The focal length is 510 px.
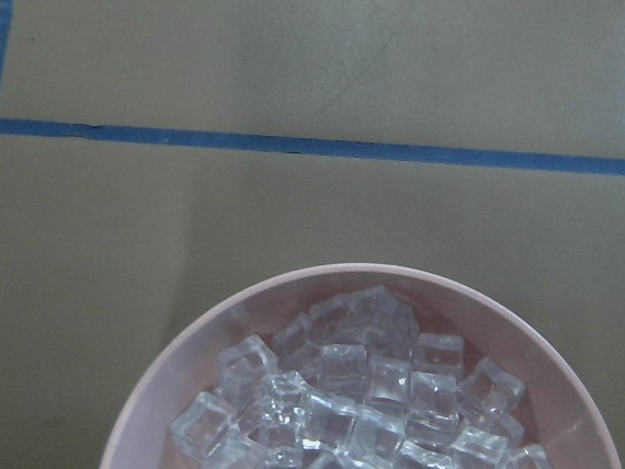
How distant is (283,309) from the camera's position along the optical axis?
9.47 inches

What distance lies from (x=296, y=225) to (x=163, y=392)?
125mm

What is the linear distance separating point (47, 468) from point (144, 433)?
0.395 ft

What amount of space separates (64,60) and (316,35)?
159 mm

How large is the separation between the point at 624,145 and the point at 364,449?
0.772ft

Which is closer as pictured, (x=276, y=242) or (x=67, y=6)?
(x=276, y=242)

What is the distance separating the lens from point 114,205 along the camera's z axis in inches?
12.14

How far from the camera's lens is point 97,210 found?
1.012 ft

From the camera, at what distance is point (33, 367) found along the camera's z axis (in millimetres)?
299

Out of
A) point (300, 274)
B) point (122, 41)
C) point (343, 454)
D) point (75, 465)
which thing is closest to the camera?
point (300, 274)

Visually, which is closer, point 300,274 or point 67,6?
point 300,274

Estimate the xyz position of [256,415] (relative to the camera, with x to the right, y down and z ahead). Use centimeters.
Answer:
(-2.7, 8.6, 24.3)

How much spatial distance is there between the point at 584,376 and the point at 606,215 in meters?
0.10

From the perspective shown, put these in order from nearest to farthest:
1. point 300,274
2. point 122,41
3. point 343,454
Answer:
point 300,274 < point 343,454 < point 122,41

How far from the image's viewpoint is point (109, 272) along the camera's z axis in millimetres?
304

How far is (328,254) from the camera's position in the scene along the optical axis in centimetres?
30.1

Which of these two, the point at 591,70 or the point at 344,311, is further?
the point at 591,70

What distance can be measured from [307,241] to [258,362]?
3.22 inches

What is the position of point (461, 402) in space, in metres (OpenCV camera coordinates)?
(0.069, 0.078, 0.235)

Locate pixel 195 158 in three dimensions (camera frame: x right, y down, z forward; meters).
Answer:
(-0.071, -0.047, 0.310)

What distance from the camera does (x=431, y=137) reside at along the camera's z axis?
0.31m

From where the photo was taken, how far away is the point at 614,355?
289mm

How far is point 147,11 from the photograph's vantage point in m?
0.32
